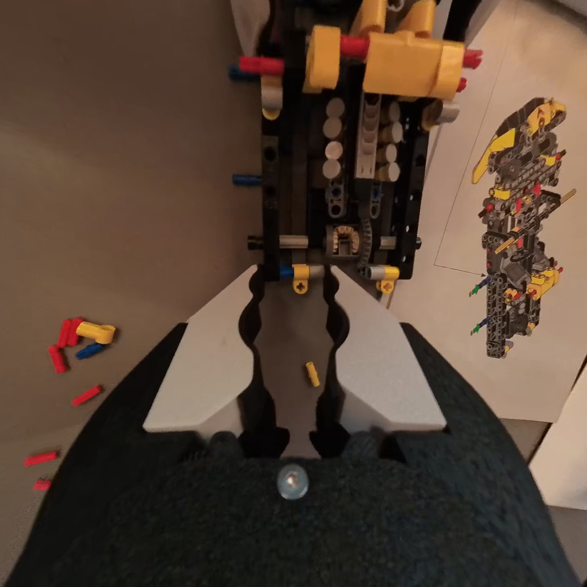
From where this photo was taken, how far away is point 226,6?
127mm
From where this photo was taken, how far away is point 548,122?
163mm
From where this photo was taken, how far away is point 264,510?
46mm
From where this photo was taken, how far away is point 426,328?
184mm
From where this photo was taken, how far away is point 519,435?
226mm
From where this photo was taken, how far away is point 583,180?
177mm
